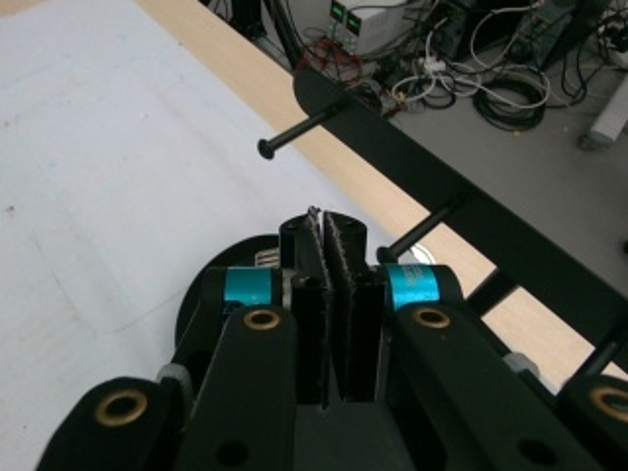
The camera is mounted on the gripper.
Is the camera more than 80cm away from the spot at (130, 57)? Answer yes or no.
no
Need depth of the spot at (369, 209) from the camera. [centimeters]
Maybe 40.2cm.
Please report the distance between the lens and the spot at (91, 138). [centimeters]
41.1cm, roughly.
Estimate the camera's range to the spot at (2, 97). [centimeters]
Around 43.4cm.
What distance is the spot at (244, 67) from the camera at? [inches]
19.9in or so.
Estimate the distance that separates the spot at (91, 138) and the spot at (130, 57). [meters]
Roughly 0.129m.
